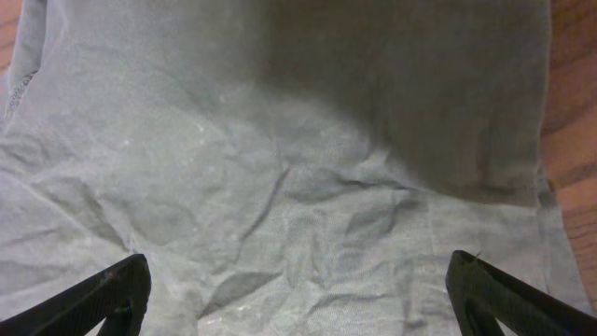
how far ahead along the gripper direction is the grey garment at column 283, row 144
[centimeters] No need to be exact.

approximately 8cm

